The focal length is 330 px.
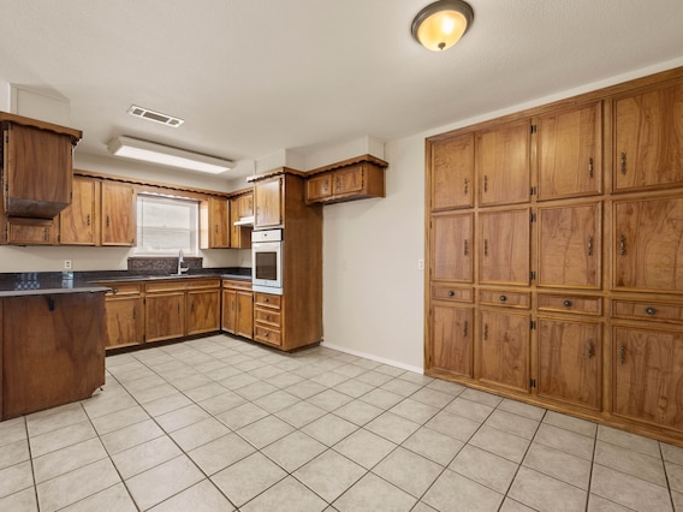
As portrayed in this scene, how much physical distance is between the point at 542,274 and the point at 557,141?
45.3 inches

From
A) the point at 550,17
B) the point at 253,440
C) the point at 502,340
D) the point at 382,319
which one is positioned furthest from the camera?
the point at 382,319

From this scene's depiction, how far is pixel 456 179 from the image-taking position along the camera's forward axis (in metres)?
3.33

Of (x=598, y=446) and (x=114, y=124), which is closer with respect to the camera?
(x=598, y=446)

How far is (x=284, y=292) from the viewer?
4.22 metres

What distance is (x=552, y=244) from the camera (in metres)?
2.76

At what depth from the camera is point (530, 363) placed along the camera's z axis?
9.42ft

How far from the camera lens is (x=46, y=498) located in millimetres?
1771

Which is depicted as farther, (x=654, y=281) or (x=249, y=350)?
(x=249, y=350)

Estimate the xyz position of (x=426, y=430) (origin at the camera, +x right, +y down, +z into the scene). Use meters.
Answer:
(0.64, 1.31, 2.42)

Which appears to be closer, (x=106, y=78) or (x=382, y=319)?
(x=106, y=78)

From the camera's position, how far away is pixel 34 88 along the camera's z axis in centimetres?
273

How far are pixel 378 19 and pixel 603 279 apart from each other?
251 cm

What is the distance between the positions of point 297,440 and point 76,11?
9.74 feet

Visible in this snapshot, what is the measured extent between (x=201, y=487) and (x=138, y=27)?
273 centimetres

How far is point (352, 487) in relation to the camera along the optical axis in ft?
6.01

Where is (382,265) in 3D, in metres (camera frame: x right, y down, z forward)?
(0.51, 0.11, 3.98)

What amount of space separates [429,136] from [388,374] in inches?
105

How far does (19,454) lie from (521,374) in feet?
12.5

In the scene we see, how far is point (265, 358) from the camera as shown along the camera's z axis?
4.14 meters

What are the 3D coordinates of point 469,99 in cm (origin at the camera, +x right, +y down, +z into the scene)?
(114, -140, 287)

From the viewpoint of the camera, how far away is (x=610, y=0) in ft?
5.73

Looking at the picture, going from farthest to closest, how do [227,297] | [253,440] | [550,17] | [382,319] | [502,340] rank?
[227,297]
[382,319]
[502,340]
[253,440]
[550,17]
